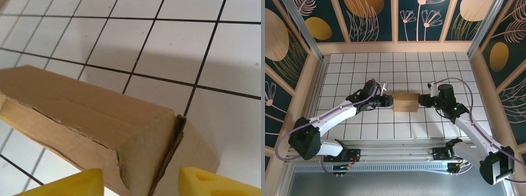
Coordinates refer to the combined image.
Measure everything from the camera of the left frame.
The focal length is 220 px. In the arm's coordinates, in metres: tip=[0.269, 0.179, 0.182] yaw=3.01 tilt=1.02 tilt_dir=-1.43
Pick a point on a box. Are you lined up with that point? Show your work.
Box: pixel (85, 122)
Where the gripper would land, going straight down: (145, 181)
Error right in the picture: about -0.020 m
Error up in the picture: about 0.024 m
Picture right, in the arm's axes = (cos(yaw), sin(yaw)) = (cos(3.01), sin(3.01)) = (-0.991, 0.131)
Picture up, in the arm's axes = (-sin(yaw), cos(yaw)) = (-0.131, -0.991)
Move = error right * picture right + error up * picture up = -0.020 * (-0.991, 0.131) + 0.024 * (-0.131, -0.991) = (0.017, -0.026) m
Goal = tip + move = (0.269, 0.179) + (0.017, -0.026) = (0.286, 0.153) m
Distance to move = sqrt(0.017^2 + (-0.026)^2) = 0.031 m
Lined up (within 0.02 m)? 0.031 >= 0.02, so no
